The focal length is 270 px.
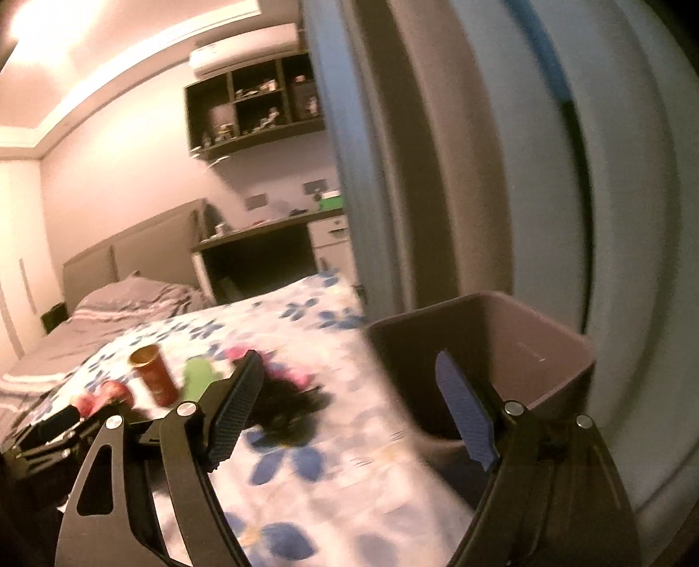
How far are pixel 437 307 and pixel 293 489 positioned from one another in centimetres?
30.8

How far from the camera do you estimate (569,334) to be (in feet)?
0.79

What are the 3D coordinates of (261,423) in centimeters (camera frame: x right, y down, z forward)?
(-9.1, 14.6, 24.6)

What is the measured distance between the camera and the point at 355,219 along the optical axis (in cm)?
113.0

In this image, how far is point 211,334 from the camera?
54.5cm

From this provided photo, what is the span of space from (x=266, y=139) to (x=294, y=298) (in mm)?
1547

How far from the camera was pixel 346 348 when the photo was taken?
0.40 metres

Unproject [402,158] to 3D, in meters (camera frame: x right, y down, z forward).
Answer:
(0.095, -0.223, 0.443)

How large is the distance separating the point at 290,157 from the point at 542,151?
1.94 metres

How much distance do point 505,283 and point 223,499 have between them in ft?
1.53

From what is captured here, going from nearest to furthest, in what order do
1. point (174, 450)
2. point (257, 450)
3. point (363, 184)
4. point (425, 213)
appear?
1. point (174, 450)
2. point (257, 450)
3. point (425, 213)
4. point (363, 184)

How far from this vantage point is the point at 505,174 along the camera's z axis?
1.023ft

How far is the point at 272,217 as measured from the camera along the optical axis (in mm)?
1965

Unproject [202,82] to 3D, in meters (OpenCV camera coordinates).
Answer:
(-1.033, -1.424, 1.324)

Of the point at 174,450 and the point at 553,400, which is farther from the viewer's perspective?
the point at 553,400

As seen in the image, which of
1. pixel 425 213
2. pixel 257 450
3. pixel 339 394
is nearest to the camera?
pixel 257 450

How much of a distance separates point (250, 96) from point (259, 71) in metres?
0.26

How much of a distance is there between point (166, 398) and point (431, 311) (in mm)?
419

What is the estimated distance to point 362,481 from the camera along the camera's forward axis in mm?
186

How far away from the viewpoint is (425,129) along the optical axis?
1.343 feet

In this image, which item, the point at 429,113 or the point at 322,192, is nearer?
the point at 429,113

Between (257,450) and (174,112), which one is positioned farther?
(174,112)

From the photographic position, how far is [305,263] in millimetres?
1651
